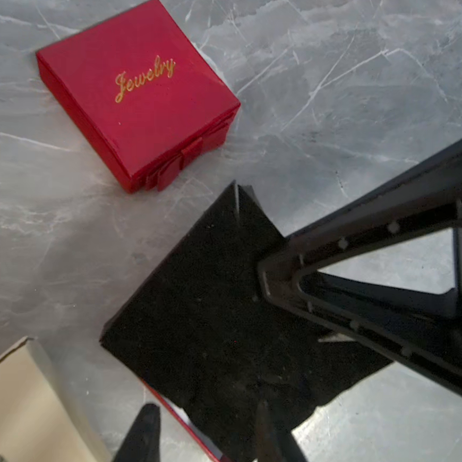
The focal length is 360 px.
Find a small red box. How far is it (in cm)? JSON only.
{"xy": [128, 76], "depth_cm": 20.4}
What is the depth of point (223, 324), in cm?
13.1
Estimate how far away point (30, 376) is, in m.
0.140
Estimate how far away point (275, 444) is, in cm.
7.8
